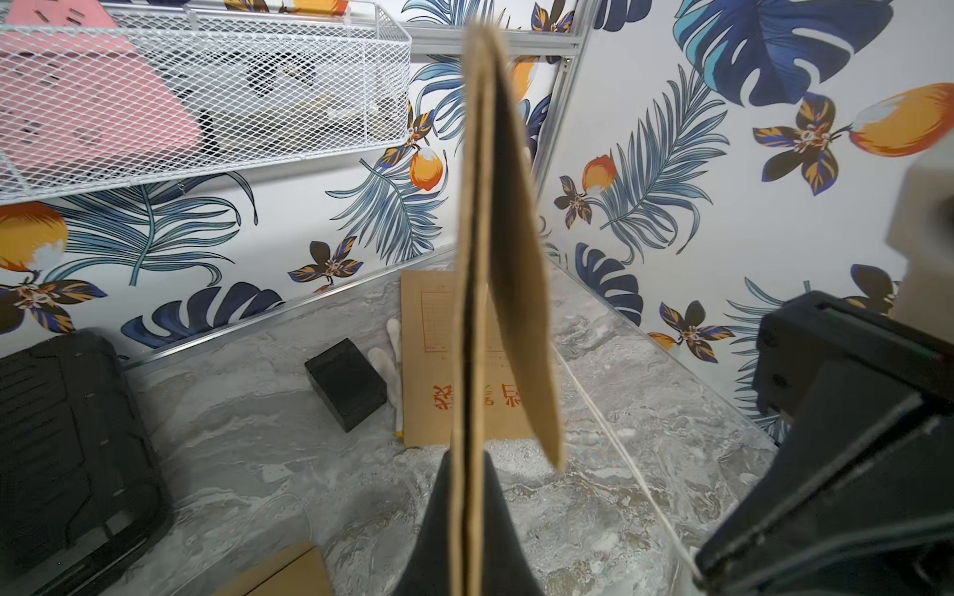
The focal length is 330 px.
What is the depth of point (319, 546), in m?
0.37
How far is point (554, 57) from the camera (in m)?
0.67
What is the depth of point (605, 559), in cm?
40.4
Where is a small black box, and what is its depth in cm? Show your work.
Location: (346, 384)
Opposite edges: (323, 351), (370, 414)
Size in pixels = √((370 - 323)² + (414 - 351)²) = 79 px
True size ≈ 10.8 cm
Depth = focal length · true size / size in pixels = 330 · 10.8 / 79 = 45.1 cm
